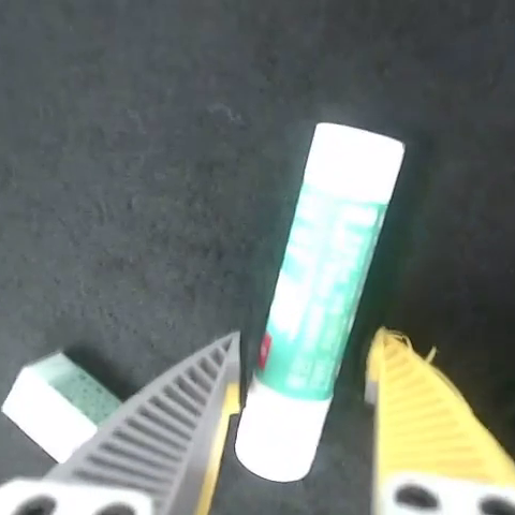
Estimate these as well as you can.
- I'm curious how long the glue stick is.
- It's about 10 centimeters long.
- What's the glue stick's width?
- Approximately 2 centimeters.
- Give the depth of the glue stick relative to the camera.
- 12 centimeters or so.
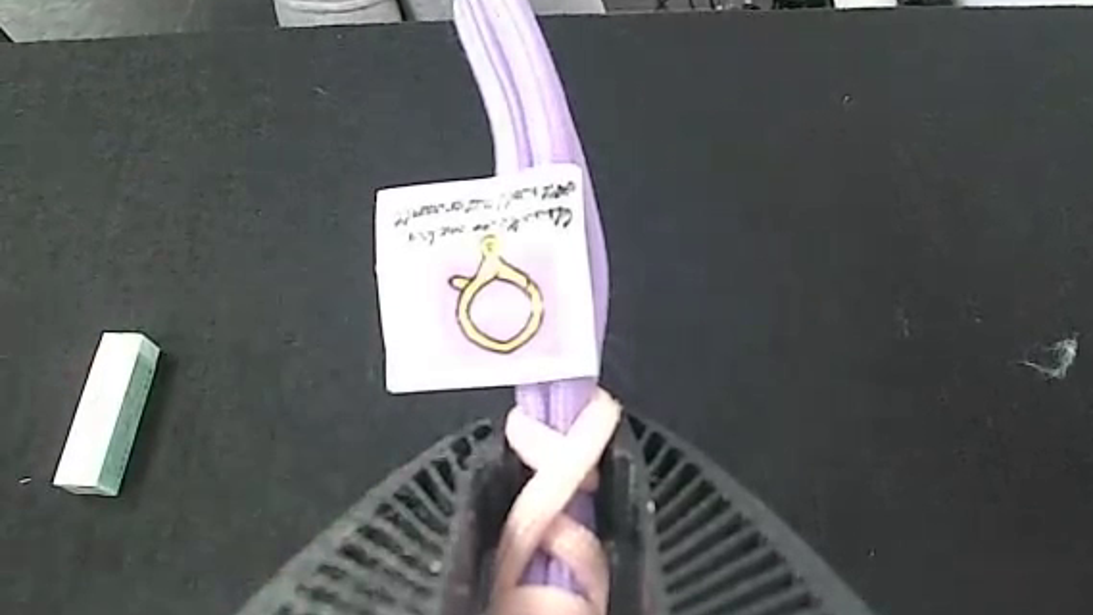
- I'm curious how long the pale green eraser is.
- It's about 6 centimeters long.
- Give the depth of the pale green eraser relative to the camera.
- 33 centimeters or so.
